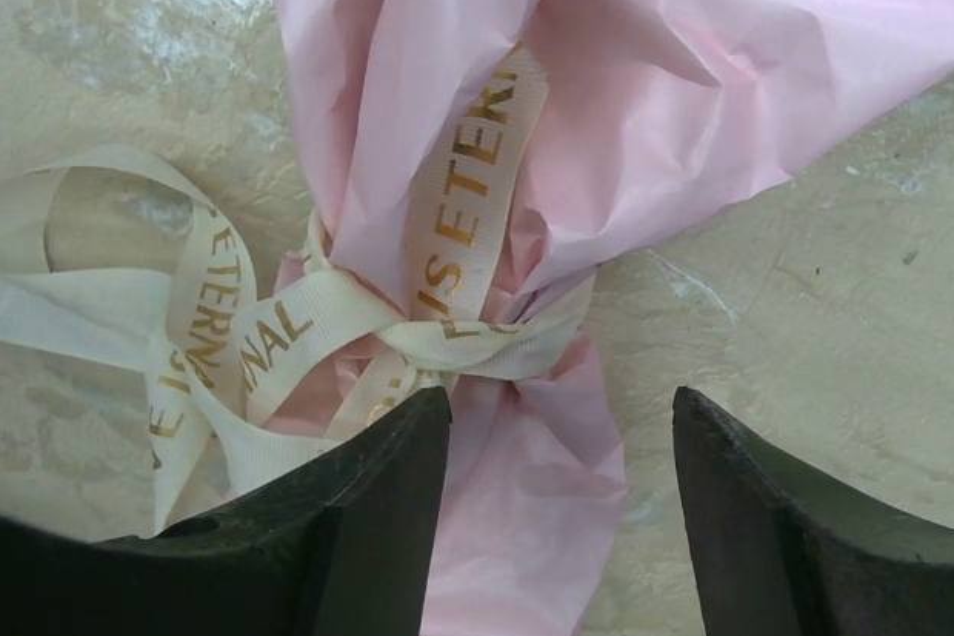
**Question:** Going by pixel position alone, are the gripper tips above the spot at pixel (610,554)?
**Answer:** Yes

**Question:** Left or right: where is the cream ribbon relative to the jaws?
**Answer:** Left

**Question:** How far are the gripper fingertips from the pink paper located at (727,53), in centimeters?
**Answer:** 8.5 centimetres

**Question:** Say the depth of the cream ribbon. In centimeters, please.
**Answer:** 21.5 centimetres

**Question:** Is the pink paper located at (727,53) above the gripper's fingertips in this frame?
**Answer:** Yes

